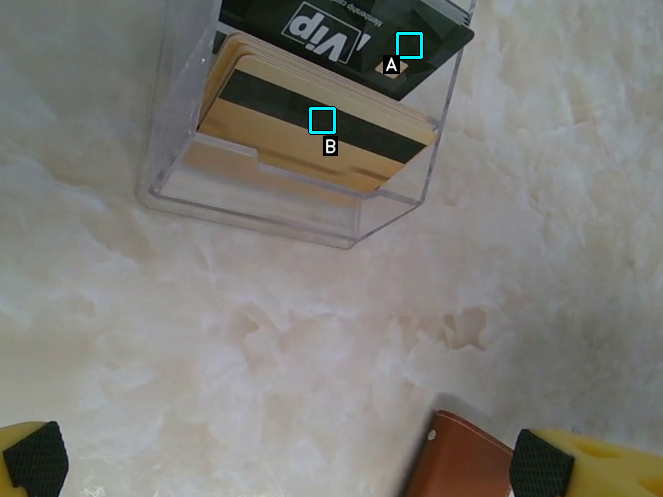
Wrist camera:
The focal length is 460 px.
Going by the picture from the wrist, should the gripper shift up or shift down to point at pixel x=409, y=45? up
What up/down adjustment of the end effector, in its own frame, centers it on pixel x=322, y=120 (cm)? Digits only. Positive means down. -5.2
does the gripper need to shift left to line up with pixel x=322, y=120 no
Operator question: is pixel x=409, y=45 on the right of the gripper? yes
